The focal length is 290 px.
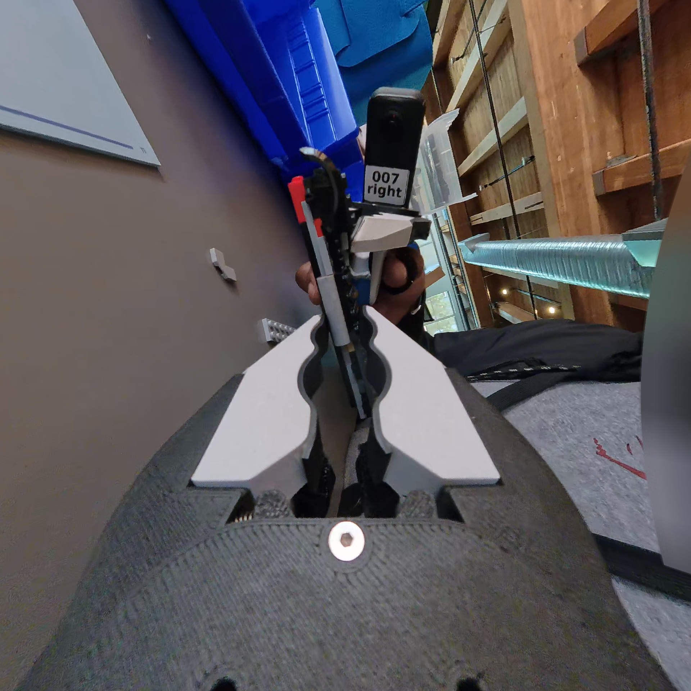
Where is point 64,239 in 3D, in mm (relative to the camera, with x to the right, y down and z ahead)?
(-89, -33, 92)

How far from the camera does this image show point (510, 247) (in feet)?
13.424

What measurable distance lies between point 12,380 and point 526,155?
19.327 ft

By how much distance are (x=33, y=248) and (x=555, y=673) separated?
0.143 m

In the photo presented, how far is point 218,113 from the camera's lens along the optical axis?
238 millimetres

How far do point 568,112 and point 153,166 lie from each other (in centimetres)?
432.6

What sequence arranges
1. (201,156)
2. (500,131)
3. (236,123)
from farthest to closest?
(500,131) → (236,123) → (201,156)

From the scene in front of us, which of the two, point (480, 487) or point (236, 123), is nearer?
point (480, 487)

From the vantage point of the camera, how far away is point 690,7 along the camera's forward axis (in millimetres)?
2089

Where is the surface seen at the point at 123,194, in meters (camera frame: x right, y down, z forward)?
(-0.091, -0.062, 0.119)

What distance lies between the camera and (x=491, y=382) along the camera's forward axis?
30.1cm

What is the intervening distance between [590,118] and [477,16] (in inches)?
135.02

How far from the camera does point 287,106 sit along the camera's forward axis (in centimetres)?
25.9

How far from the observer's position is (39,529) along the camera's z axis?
67mm

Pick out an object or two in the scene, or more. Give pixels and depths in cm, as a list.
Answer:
- brown table (112, 355): 9.5 cm
- grey studded plate (275, 331): 20.7 cm

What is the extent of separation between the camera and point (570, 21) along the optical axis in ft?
8.969

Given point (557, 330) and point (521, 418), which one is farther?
point (557, 330)

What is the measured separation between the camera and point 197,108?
0.204 m
